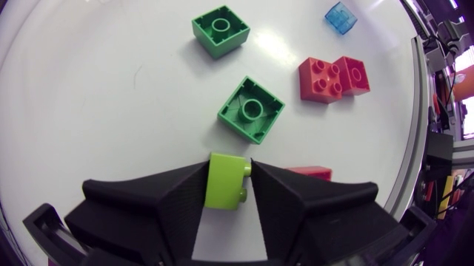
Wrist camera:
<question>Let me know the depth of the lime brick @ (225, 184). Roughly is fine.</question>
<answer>about 9 centimeters</answer>
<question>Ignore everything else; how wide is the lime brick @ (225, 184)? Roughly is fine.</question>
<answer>about 2 centimeters</answer>
